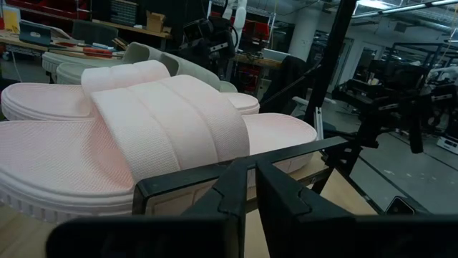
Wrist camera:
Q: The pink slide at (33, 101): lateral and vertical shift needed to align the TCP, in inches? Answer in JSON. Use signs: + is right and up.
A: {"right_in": -6.4, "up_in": 0.6}
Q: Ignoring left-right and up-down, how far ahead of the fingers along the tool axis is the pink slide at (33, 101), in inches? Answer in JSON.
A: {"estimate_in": 3.1}
